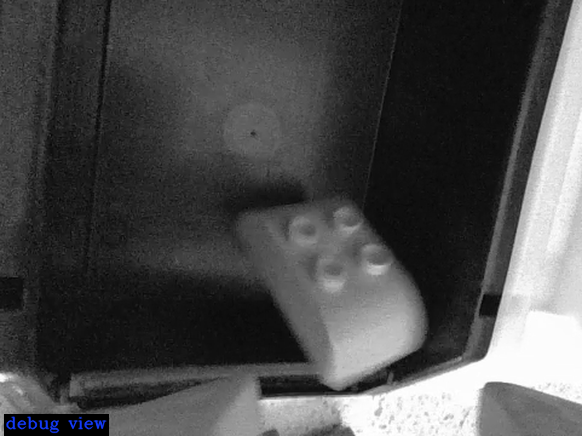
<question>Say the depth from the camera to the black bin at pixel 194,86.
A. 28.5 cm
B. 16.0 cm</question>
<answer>B.</answer>
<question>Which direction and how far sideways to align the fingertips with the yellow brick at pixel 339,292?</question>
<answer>left: 0.9 cm</answer>
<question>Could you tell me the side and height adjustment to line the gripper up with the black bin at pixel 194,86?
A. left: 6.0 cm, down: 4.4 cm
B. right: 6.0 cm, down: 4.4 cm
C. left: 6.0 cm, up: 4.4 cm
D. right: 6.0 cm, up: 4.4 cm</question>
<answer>C.</answer>
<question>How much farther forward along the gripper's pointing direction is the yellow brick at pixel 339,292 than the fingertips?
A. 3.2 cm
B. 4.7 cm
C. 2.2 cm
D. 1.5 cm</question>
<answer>B.</answer>
